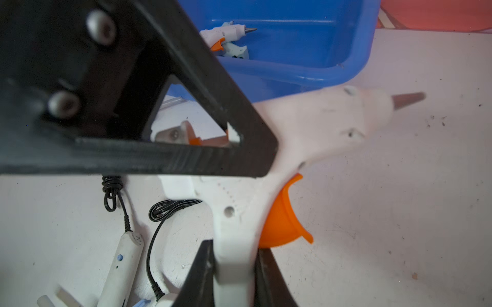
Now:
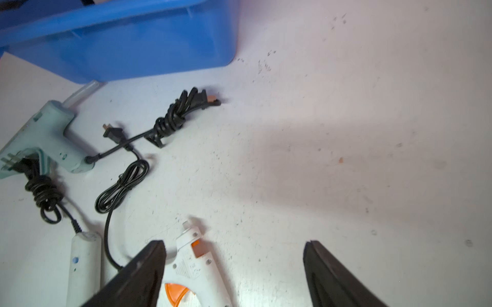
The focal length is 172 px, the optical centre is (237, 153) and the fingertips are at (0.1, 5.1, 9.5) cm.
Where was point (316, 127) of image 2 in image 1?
[390, 225]
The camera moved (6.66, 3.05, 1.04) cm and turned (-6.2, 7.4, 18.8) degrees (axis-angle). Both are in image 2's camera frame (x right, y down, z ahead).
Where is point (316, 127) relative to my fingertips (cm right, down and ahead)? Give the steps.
In image 1: (390, 225)
Lens distortion: small
Corrected for the turn = (390, 225) rotated by (6.2, -7.4, -18.8) degrees = (362, 156)
Shift in x = 362 - 316 = 46 px
Pixels from centre = 362 - 237 = 125 px
Depth = (focal length * move right - pixels from centre * move ahead) / shift = (172 * 6.66 - 125 * 1.04) / 46 = (1145.52 - 130) / 46 = 1015.52 / 46 = 22.1 cm
Right of the camera: about 10.2 cm
Down from the camera: about -3.2 cm
Offset = (right, down, depth) - fingertips = (10.2, -3.2, 22.1) - (0.1, 5.1, 9.5) = (10.1, -8.3, 12.6) cm
Would the fingertips close on that exact spot? no
